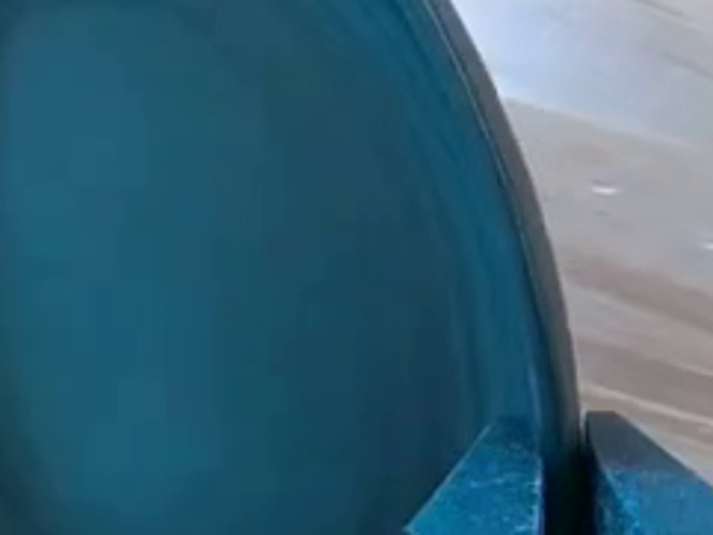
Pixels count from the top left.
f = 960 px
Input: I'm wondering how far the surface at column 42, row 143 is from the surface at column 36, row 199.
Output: Estimated: 1.0 cm.
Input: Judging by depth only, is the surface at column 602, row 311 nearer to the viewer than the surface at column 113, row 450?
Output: Nope.
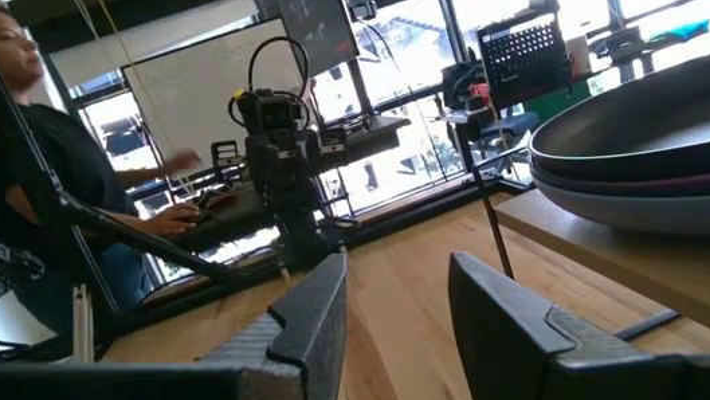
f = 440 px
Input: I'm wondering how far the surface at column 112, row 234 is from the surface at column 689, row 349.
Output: Estimated: 76.5 cm.
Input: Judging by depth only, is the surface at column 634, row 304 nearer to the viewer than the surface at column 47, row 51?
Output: Yep.
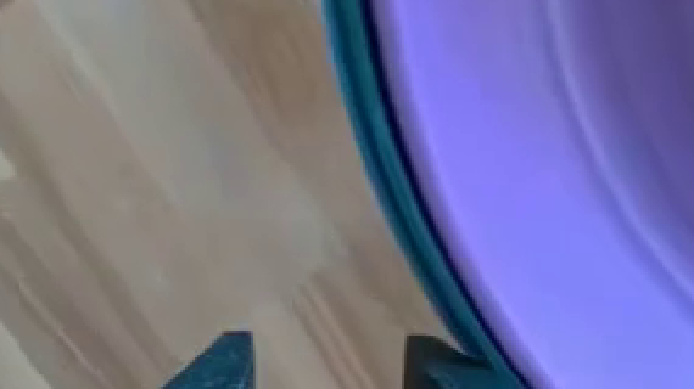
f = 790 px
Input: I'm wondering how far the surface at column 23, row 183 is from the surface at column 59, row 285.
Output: Estimated: 4.2 cm.
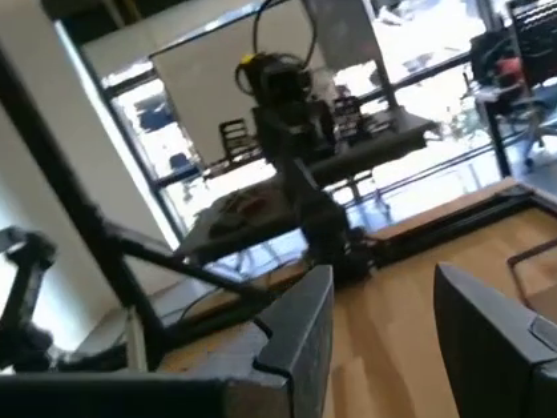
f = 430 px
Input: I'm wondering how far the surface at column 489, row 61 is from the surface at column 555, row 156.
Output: Estimated: 102.2 cm.
